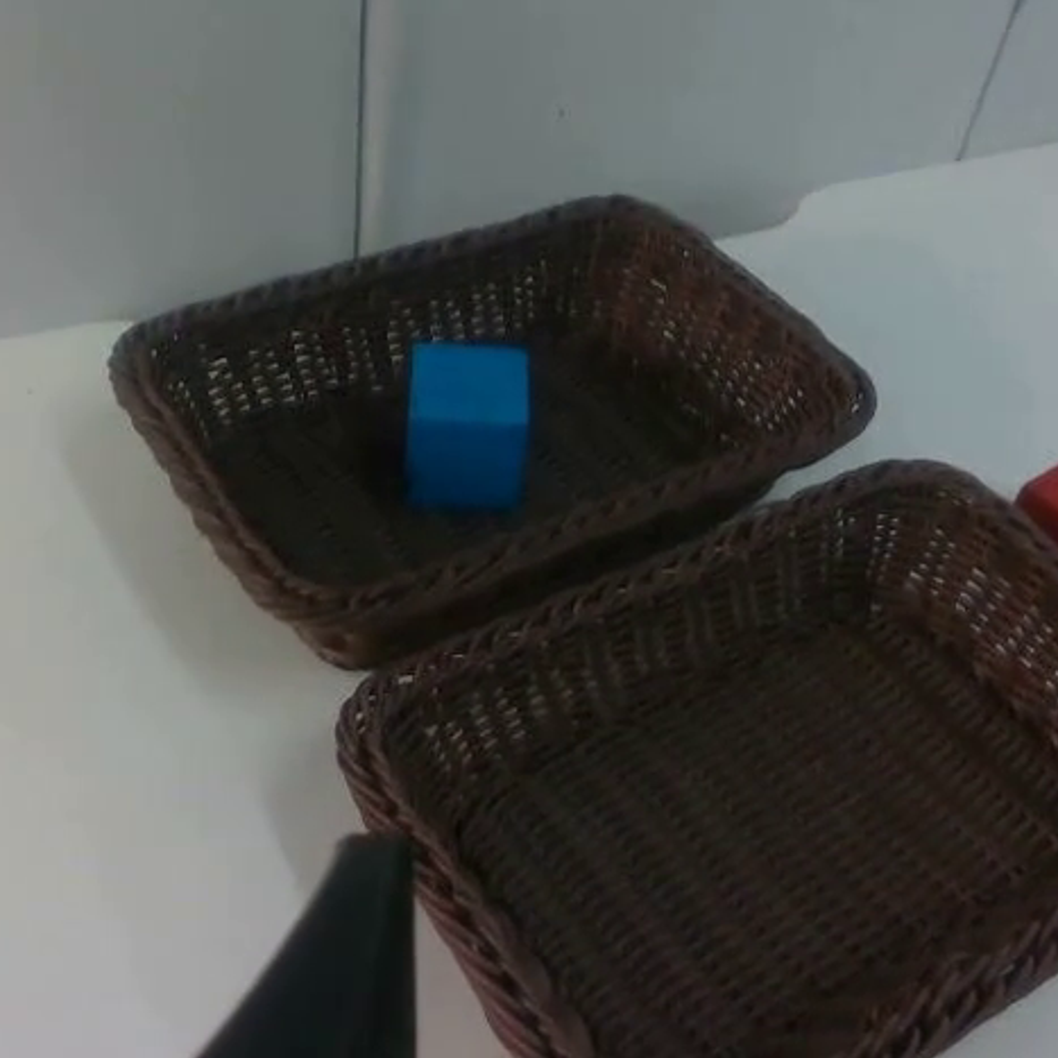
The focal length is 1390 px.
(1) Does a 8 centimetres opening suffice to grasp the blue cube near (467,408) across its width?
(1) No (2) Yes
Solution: (2) Yes
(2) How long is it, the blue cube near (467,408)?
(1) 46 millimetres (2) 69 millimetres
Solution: (2) 69 millimetres
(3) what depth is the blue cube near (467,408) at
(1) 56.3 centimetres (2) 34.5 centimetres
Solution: (1) 56.3 centimetres
